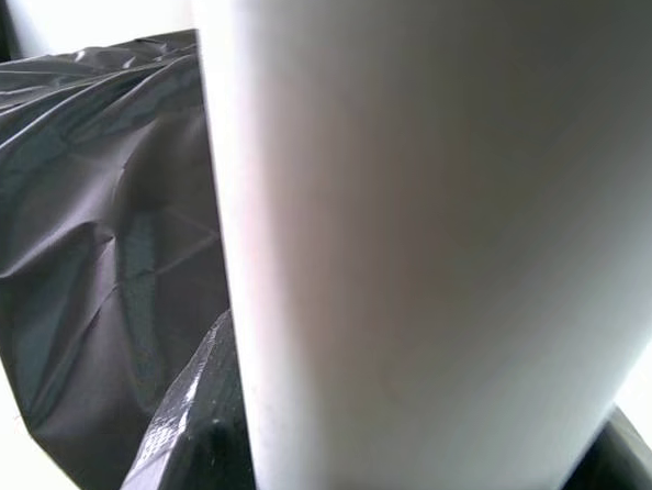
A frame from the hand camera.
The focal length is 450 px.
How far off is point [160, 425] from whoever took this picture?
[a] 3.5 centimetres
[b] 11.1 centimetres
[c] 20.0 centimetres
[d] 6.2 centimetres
d
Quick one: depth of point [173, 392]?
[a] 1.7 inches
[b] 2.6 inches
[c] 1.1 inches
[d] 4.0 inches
b
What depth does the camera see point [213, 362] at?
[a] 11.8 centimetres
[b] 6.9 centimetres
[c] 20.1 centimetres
b
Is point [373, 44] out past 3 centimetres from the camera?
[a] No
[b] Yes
b
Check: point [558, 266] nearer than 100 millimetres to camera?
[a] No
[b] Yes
b
